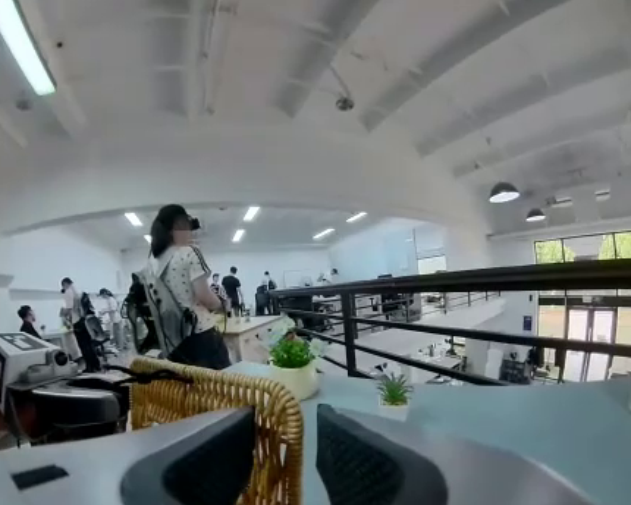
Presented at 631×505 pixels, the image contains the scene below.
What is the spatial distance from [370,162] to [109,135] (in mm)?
3785

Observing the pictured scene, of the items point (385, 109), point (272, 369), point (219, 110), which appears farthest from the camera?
point (385, 109)

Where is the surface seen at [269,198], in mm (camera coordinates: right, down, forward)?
(-573, -690, 2797)

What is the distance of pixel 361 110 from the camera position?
131.43 inches

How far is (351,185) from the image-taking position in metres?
3.478

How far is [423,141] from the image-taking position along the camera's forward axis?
13.354 ft

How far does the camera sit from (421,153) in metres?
4.239

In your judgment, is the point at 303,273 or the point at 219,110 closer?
the point at 219,110

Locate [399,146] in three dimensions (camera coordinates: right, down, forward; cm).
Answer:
(164.2, -209.2, 418.9)

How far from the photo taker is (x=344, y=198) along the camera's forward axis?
3365 millimetres

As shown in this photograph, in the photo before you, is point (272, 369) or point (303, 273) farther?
point (303, 273)

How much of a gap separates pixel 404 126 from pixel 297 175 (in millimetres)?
2216

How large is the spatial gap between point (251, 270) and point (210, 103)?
143.73 inches

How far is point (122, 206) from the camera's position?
1.943 m

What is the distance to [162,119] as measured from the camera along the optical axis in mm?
2287

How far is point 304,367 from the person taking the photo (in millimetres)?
459

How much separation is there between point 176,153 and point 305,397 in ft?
9.626

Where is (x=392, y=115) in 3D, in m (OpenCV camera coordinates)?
(1.267, -2.255, 3.421)

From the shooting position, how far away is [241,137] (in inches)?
108.42

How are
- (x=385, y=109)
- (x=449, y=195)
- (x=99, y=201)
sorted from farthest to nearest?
1. (x=449, y=195)
2. (x=385, y=109)
3. (x=99, y=201)

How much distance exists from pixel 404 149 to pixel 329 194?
7.243 feet

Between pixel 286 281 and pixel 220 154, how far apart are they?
11.187 ft

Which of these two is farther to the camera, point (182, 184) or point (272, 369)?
point (182, 184)
